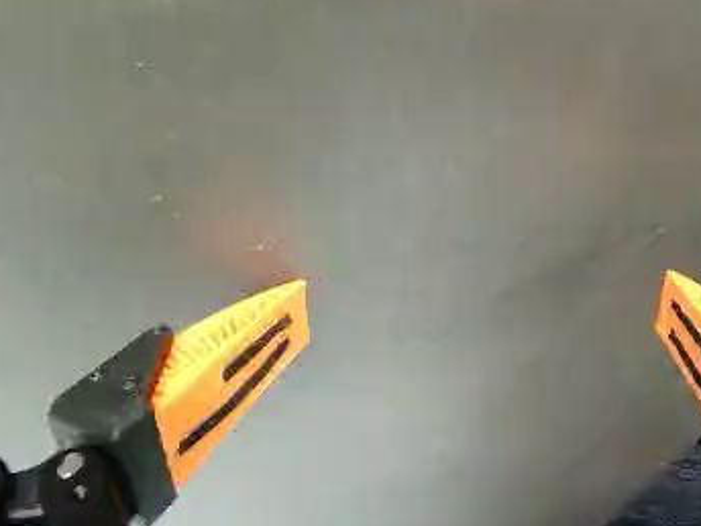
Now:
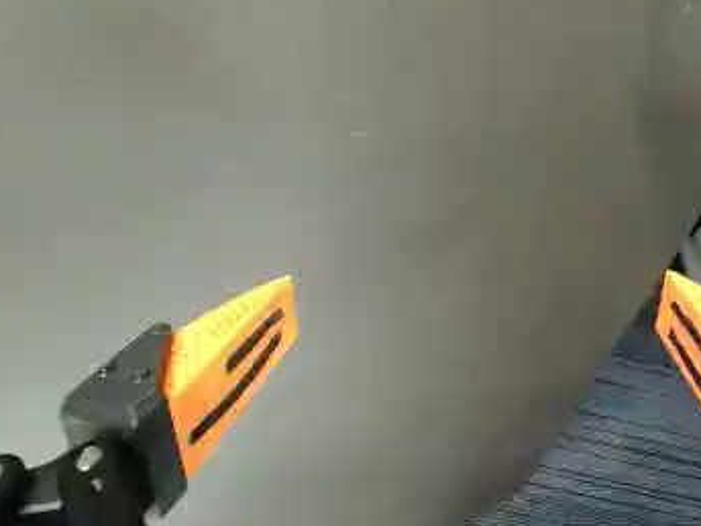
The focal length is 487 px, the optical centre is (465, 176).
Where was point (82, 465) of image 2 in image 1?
on the gripper
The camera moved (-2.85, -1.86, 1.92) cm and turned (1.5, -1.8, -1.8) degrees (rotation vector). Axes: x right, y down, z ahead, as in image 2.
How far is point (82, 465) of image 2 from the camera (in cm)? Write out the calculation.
In image 1: it moves with the camera, so can't triangulate
Depth ≈ 9.8 cm
